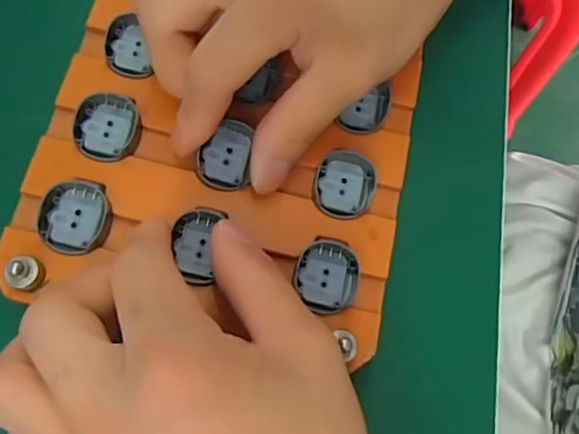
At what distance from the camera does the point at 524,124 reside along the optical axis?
109.5 cm

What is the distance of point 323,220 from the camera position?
230 millimetres

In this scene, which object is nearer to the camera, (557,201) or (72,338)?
(72,338)

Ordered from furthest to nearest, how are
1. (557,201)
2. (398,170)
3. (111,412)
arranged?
1. (557,201)
2. (398,170)
3. (111,412)

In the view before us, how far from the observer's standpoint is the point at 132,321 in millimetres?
151

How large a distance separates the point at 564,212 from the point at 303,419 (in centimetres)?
27.9

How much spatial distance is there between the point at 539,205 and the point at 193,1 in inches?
10.67

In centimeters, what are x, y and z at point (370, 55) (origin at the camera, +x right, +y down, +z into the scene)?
(3.0, -5.9, 20.2)

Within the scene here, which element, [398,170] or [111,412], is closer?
[111,412]

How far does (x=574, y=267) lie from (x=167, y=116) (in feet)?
0.782

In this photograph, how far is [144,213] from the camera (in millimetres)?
223

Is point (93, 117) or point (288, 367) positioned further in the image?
point (93, 117)

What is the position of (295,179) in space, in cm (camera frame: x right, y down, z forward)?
(0.3, -1.6, 23.8)

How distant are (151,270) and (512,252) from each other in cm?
26.4

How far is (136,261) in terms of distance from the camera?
0.166m

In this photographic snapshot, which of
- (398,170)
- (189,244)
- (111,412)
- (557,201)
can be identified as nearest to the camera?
(111,412)

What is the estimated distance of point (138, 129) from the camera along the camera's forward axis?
235 millimetres

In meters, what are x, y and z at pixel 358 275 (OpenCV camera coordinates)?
(0.028, 0.024, 0.225)

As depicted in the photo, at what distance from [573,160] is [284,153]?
1.020 meters

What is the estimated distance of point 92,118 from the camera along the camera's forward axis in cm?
23.1

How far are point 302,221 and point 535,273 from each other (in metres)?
0.189

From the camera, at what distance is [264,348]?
0.162 metres

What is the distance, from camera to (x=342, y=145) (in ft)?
0.793
